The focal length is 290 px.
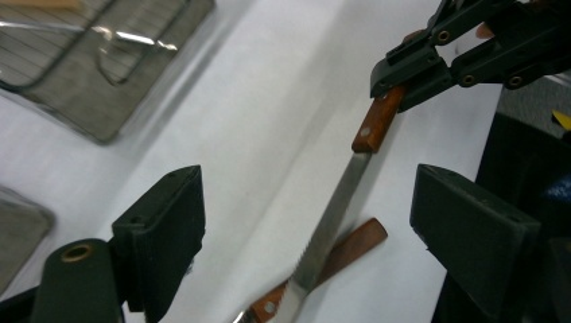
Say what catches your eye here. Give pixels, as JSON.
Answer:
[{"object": "serrated blade", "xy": [333, 216]}]

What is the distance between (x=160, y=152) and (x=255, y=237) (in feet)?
0.29

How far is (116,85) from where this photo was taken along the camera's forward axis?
0.18m

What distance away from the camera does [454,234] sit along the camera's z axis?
81 mm

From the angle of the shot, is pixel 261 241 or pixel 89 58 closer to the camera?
pixel 89 58

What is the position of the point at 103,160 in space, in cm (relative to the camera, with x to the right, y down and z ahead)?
(-12.5, -0.1, 19.9)

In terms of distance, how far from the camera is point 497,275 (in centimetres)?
6.7

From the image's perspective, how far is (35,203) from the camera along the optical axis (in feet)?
0.61

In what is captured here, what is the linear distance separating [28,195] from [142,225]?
0.605ft

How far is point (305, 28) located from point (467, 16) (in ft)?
0.44

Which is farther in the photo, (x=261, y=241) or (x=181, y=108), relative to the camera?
(x=181, y=108)

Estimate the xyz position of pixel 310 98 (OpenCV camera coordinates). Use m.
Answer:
(0.019, -0.049, 0.226)

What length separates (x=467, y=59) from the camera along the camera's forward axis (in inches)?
6.24

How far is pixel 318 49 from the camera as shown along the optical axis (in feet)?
0.79

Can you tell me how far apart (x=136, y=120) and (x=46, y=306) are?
0.602 feet

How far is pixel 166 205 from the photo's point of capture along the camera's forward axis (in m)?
0.07

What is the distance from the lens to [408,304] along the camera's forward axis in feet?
0.62

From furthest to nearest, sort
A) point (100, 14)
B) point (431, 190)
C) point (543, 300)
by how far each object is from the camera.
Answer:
point (100, 14) > point (431, 190) > point (543, 300)
